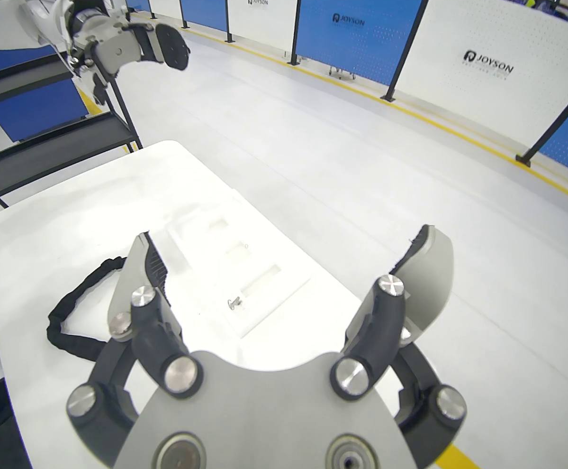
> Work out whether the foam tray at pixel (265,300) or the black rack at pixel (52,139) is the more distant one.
the black rack
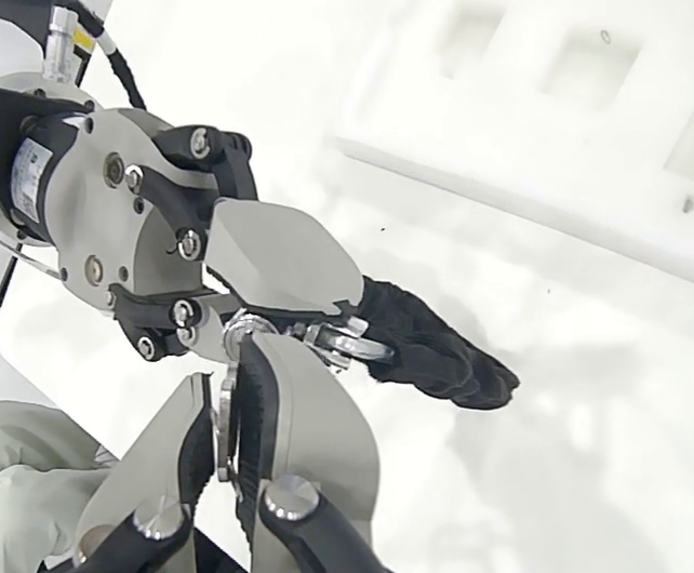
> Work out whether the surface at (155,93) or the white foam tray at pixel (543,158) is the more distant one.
the surface at (155,93)
